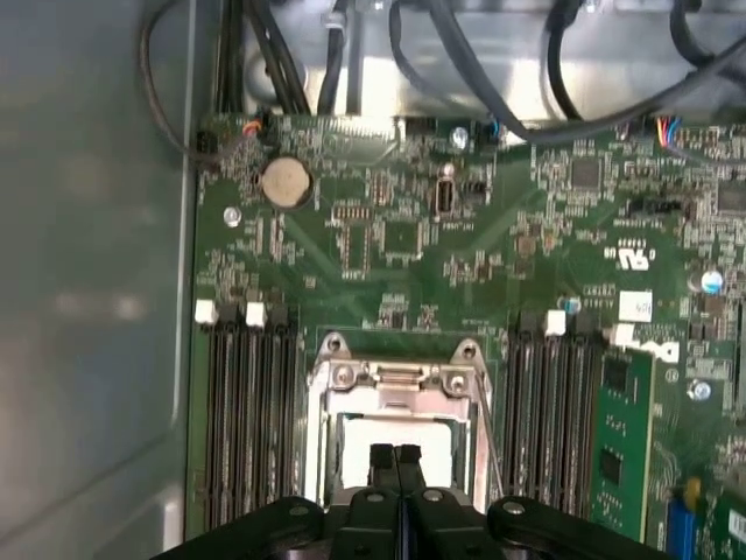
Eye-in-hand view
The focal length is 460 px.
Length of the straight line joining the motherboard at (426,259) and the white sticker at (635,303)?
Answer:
About 87 millimeters.
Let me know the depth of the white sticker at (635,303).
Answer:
186 millimeters, roughly.
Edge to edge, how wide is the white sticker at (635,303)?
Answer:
Close to 13 millimeters.
